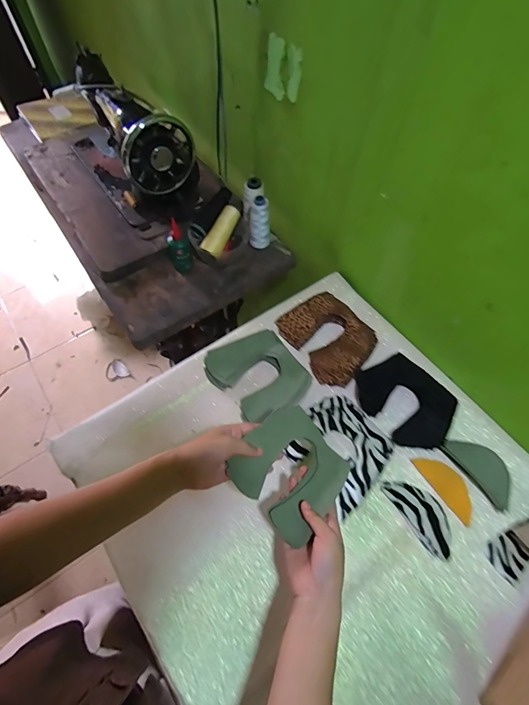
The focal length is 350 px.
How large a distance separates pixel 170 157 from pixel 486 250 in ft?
1.836

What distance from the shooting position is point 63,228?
0.766 m

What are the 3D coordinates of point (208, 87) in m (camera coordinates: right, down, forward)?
(-0.131, -0.616, 0.810)

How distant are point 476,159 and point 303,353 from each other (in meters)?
0.370

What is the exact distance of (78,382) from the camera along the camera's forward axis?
135.9 centimetres

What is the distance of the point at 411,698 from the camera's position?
41.6 centimetres

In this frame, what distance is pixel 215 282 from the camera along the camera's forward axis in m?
0.716

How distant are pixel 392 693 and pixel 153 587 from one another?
12.73 inches

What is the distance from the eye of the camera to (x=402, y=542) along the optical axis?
493 mm

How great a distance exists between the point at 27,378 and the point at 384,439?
4.497ft

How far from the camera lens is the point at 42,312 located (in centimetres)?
147.4

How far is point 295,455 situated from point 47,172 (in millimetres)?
876

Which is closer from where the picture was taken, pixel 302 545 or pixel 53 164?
pixel 302 545

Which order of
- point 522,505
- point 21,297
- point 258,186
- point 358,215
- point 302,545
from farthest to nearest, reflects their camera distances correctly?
point 21,297, point 258,186, point 358,215, point 522,505, point 302,545

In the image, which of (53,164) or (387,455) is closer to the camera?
(387,455)

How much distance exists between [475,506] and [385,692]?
10.49 inches

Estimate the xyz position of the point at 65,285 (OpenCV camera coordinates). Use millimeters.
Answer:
(-1070, -360, 1874)

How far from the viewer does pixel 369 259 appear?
663mm

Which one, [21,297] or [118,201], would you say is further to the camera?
[21,297]

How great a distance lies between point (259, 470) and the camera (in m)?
0.449

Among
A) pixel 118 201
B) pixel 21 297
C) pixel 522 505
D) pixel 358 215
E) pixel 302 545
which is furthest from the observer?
pixel 21 297

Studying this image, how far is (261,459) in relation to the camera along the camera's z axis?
451 millimetres

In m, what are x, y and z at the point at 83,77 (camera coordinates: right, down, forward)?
(-0.375, -0.569, 0.721)
